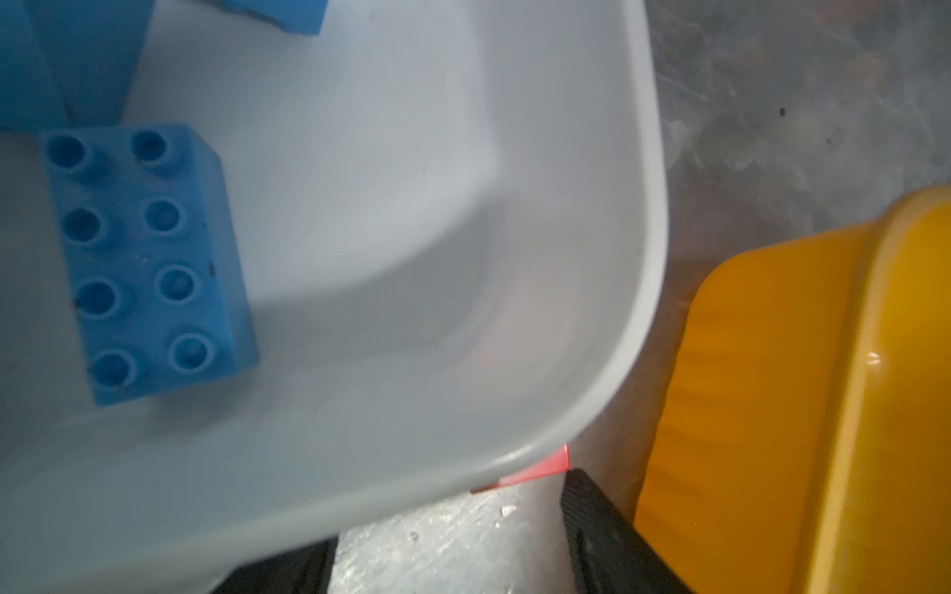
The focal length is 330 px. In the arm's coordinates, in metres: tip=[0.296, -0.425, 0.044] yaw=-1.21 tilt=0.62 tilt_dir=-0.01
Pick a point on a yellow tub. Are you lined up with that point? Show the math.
Yellow tub: pixel (797, 493)
Going straight down, the gripper lands at: (436, 457)
Gap right in the picture ≈ 0.086 m
Gap up in the picture ≈ 0.002 m
Picture right, in the arm's axes = (cos(yaw), sin(yaw)) = (cos(-1.21), sin(-1.21)) = (0.353, -0.936)
Picture up, in the arm's axes = (-sin(yaw), cos(yaw)) = (0.936, 0.353)
Move = gap right × picture right + gap up × picture up = 0.086 × (0.353, -0.936) + 0.002 × (0.936, 0.353) = (0.032, -0.080) m
Target = tip + move = (0.296, -0.425) + (0.032, -0.080) = (0.328, -0.505) m
Distance to move = √(0.032² + (-0.080)²) = 0.086 m
Lined up (within 0.02 m)? 0.086 ≥ 0.02, so no
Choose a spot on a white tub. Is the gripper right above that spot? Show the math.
White tub: pixel (437, 145)
Going straight down, the gripper lands at: (436, 457)
Gap right in the picture ≈ -0.002 m
Gap up in the picture ≈ 0.107 m
Picture right, in the arm's axes = (cos(yaw), sin(yaw)) = (cos(-1.21), sin(-1.21)) = (0.353, -0.936)
Picture up, in the arm's axes = (-sin(yaw), cos(yaw)) = (0.936, 0.353)
Move = gap right × picture right + gap up × picture up = -0.002 × (0.353, -0.936) + 0.107 × (0.936, 0.353) = (0.099, 0.040) m
Target = tip + move = (0.296, -0.425) + (0.099, 0.040) = (0.395, -0.385) m
Distance to move = √(0.099² + 0.040²) = 0.107 m
Lined up (within 0.02 m)? 0.107 ≥ 0.02, so no
